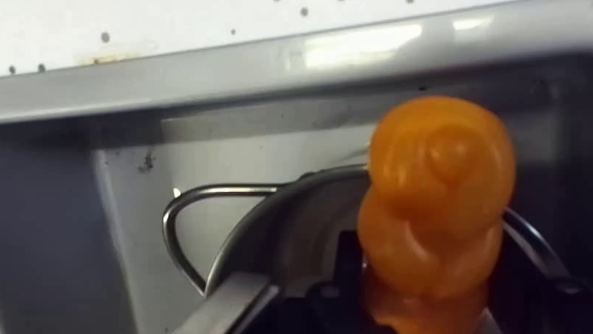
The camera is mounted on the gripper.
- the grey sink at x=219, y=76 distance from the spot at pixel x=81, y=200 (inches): 5
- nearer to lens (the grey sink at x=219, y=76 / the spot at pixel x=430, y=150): spot at pixel x=430, y=150
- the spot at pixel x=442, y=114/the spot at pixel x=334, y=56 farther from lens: spot at pixel x=334, y=56
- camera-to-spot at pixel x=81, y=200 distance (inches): 10
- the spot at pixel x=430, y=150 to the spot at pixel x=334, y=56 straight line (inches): 2
